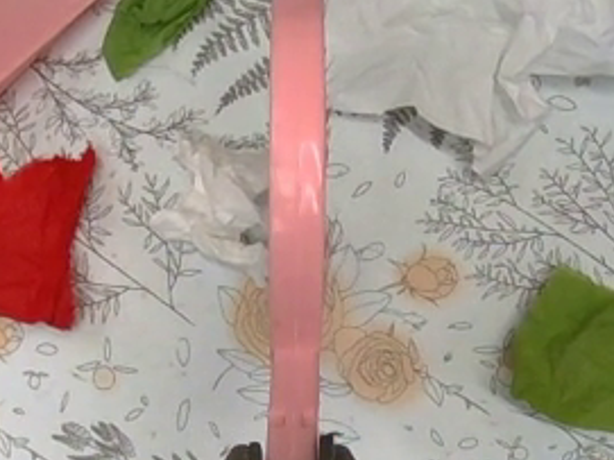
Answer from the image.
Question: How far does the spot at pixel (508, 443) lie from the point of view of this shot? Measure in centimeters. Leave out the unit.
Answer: 33.3

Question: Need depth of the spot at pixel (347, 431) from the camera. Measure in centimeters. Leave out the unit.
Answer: 33.8

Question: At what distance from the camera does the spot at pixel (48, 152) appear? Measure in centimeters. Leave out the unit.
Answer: 35.9

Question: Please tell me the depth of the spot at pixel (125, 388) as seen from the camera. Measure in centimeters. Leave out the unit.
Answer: 34.6

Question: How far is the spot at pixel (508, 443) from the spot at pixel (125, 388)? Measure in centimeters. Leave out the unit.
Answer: 15.0

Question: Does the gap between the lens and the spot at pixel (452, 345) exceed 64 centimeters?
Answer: no

